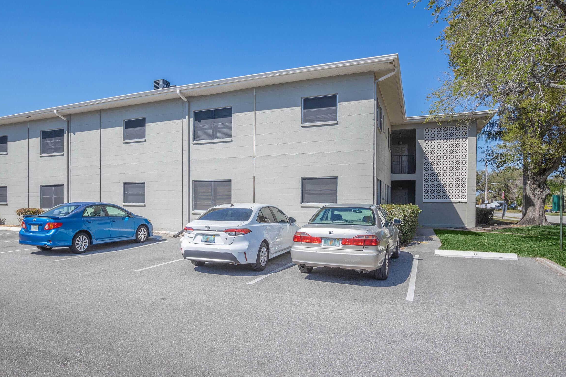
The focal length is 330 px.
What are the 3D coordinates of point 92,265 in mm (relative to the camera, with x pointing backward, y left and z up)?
(-7967, 4553, -1850)

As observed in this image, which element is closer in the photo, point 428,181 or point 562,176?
point 428,181

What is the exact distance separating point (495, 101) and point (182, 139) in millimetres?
11578

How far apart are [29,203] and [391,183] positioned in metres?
21.2

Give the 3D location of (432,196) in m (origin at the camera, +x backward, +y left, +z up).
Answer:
(-18.49, -8.29, -0.43)

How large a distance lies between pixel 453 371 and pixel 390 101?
1337 cm

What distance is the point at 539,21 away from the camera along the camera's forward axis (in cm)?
905

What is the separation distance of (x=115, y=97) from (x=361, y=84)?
10.9 metres

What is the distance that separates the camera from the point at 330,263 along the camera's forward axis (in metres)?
6.20

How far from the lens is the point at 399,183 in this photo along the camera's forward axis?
21945 mm

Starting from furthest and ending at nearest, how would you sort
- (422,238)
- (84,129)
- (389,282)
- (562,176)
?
(562,176)
(84,129)
(422,238)
(389,282)

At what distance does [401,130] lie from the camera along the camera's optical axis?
19.5 m

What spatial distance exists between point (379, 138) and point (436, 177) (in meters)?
7.44

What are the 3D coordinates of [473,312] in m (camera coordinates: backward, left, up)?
(-4.92, -2.81, -1.83)

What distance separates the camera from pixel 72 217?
928cm

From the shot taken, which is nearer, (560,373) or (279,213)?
(560,373)

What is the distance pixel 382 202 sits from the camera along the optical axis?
48.3 ft

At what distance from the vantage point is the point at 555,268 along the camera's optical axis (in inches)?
306

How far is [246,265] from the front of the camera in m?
8.03

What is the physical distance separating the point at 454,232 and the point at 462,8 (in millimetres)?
9424

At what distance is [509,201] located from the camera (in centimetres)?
6615

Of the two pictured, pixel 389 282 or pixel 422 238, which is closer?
pixel 389 282

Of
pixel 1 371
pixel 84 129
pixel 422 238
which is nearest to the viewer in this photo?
pixel 1 371
